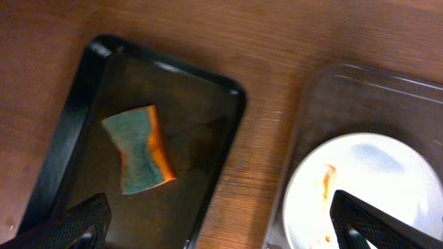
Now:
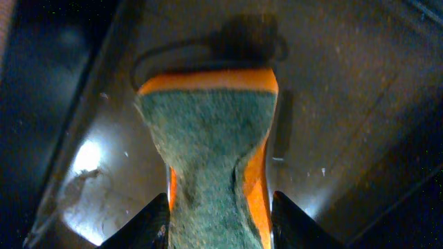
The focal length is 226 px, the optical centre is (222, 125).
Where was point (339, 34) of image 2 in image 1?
[179, 89]
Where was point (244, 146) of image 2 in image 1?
[145, 128]
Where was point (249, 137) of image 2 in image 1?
[145, 125]
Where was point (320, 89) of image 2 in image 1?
[179, 109]
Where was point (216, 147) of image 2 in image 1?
[135, 131]
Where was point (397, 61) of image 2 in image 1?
[202, 93]
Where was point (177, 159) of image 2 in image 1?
[122, 139]
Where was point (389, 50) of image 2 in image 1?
[198, 90]
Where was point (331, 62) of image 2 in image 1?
[180, 98]
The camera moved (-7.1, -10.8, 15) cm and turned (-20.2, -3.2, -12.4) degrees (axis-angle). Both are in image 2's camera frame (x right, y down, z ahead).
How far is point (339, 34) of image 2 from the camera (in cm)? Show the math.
In image 1: (179, 89)
Lens distortion: small
Corrected for the turn = (179, 89) rotated by (20.2, 3.2, 12.4) degrees = (206, -9)
Shift in x = 206 - 339 = -133 px
Pixels from centre = 206 - 222 = -16 px
Depth = (focal length × move right - pixels from centre × move ahead) / shift = (226 × (-7.1) - (-16) × 15) / (-133) = (-1604.6 - (-240)) / (-133) = -1364.6 / (-133) = 10.3 cm
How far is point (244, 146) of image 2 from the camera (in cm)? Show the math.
In image 1: (145, 128)
Lens distortion: small
Corrected for the turn = (145, 128) rotated by (20.2, 3.2, 12.4) degrees = (164, 30)
Shift in y = 30 - 146 = -116 px
Pixels from centre = 30 - 125 = -95 px
Depth = (focal length × move down - pixels from centre × move ahead) / shift = (226 × (-10.8) - (-95) × 15) / (-116) = (-2440.8 - (-1425)) / (-116) = -1015.8 / (-116) = 8.8 cm
